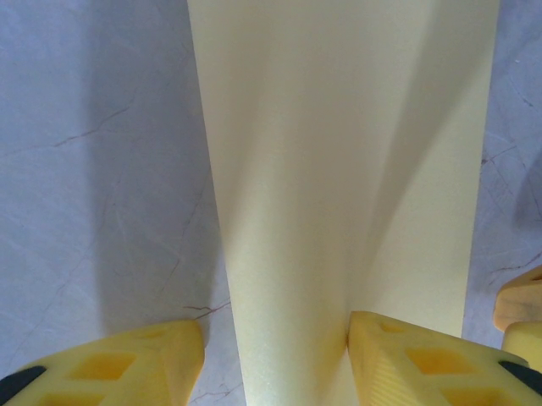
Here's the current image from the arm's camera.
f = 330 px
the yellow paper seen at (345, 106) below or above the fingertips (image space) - above
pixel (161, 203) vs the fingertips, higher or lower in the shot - higher
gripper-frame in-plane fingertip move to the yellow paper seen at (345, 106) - 20 mm right, 58 mm up
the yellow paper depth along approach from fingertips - 20 mm
